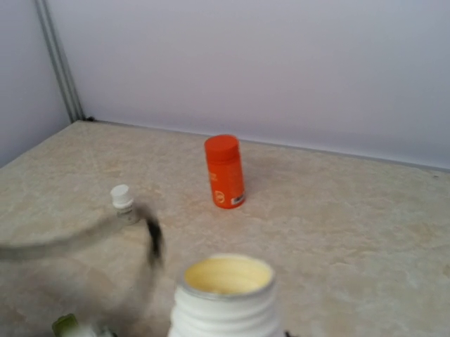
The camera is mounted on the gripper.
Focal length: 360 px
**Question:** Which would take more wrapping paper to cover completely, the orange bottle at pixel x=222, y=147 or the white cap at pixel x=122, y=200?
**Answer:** the orange bottle

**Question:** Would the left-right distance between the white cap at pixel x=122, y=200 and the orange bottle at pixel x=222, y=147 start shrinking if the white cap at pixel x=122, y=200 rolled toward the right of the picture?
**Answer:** yes

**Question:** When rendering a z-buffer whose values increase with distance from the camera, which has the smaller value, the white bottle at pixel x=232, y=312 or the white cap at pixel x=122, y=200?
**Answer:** the white bottle

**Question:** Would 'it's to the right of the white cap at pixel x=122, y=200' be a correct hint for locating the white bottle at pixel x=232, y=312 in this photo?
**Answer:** yes

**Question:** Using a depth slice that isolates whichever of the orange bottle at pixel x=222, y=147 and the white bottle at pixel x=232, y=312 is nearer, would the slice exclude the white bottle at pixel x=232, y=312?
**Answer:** no

